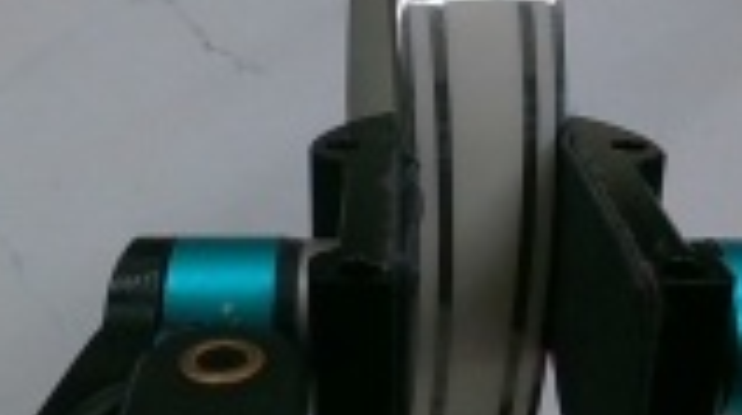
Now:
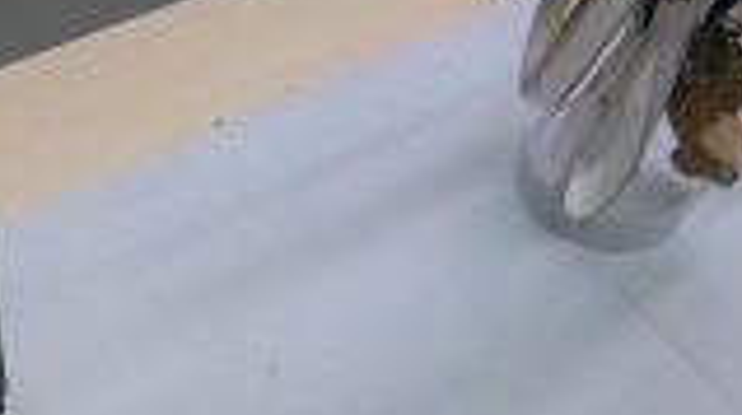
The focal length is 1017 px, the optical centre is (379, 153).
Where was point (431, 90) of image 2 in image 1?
out of view
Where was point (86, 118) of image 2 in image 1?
out of view
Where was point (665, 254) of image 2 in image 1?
out of view
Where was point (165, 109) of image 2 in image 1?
out of view
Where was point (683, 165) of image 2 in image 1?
out of view
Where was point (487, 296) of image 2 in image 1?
out of view
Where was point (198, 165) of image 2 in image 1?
out of view
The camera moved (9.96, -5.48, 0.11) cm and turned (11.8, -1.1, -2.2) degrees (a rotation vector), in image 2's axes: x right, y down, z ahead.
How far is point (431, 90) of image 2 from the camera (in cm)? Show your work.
Same point in image 1: out of view, so can't triangulate
Estimated depth ≈ 37.2 cm
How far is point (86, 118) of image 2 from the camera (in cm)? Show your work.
Same point in image 1: out of view, so can't triangulate
Estimated depth ≈ 36.8 cm
